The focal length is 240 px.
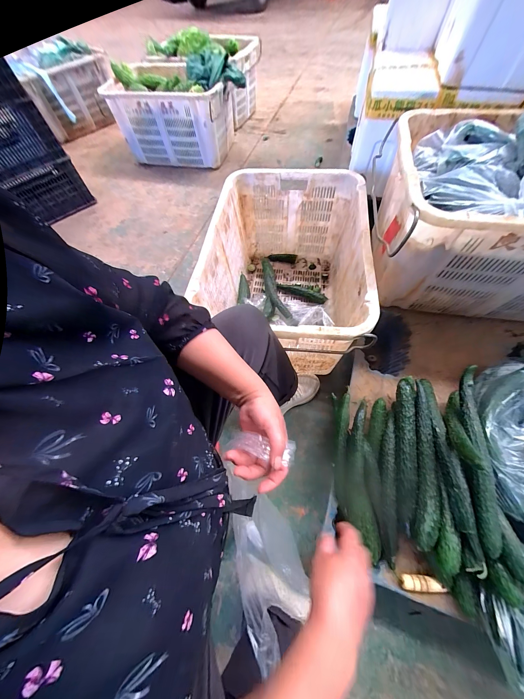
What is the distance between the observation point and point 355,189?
829mm

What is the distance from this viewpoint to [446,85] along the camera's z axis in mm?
777

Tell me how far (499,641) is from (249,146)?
6.879 ft

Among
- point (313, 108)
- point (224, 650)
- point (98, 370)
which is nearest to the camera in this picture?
point (98, 370)

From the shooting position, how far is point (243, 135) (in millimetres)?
1598

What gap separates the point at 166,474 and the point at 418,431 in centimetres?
55.4

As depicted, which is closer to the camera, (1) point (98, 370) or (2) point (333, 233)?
(1) point (98, 370)

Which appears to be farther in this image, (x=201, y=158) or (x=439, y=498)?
(x=201, y=158)

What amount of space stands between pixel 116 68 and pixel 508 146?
5.885ft

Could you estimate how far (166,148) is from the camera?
1.345 metres

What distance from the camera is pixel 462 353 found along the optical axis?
0.729m

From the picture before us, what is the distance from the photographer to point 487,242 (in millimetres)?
533

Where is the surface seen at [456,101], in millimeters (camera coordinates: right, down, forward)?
(634, -807, 791)

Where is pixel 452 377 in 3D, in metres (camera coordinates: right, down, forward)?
(0.548, 0.082, 0.700)

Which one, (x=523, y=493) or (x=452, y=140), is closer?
(x=523, y=493)

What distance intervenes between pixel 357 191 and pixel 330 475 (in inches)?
36.23

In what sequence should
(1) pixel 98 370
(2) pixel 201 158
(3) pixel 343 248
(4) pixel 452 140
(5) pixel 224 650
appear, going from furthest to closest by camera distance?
(2) pixel 201 158 > (3) pixel 343 248 > (4) pixel 452 140 > (5) pixel 224 650 > (1) pixel 98 370

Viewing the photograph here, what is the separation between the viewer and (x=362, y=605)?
27.2cm

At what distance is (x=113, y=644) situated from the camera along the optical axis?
0.128m

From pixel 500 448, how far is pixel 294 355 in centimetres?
48.4

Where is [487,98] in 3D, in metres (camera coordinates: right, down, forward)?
(0.717, -0.798, 0.773)

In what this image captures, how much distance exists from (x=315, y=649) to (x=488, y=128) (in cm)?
109.1

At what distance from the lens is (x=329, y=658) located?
23.7 centimetres
